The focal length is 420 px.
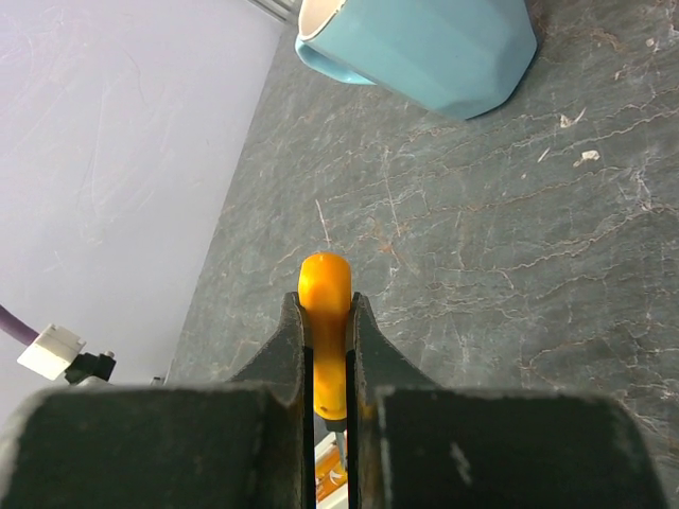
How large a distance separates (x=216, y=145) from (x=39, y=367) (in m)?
0.627

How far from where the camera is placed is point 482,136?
24.0 centimetres

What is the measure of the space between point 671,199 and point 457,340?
0.107m

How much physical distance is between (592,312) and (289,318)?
0.393 ft

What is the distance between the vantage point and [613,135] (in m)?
0.175

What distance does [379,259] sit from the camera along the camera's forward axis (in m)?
0.288

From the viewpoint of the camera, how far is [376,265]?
11.33 inches

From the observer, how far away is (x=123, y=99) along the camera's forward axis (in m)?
0.675

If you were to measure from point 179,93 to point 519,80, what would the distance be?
0.646 meters

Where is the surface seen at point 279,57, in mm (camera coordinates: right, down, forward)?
(-96, -324, 678)

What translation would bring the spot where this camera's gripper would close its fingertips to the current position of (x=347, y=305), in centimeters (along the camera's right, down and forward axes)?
(0.5, -0.3, -2.3)

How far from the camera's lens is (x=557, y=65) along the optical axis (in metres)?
0.210

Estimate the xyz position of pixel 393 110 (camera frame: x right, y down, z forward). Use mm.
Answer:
(44, -115, 330)

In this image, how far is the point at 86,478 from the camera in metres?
0.030

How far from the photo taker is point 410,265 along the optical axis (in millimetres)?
259

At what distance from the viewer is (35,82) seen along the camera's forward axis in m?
0.615

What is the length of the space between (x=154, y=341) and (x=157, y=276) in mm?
118

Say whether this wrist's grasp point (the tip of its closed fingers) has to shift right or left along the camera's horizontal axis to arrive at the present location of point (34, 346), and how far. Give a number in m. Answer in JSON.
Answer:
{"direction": "left", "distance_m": 0.131}

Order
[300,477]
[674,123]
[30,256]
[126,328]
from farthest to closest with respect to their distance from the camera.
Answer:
[126,328], [30,256], [674,123], [300,477]

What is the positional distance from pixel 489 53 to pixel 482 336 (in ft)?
0.450

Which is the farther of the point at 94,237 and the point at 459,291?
the point at 94,237

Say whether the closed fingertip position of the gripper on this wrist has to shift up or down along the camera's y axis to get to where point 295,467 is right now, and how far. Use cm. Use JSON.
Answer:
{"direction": "down", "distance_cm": 2.3}

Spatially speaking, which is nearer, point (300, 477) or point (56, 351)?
point (300, 477)

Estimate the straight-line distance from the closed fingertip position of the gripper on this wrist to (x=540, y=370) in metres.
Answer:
0.094

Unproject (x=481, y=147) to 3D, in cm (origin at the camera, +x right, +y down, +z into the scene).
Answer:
(8.3, -6.2, 23.8)

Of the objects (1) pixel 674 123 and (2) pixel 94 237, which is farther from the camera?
(2) pixel 94 237

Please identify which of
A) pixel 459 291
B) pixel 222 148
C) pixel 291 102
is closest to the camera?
pixel 459 291
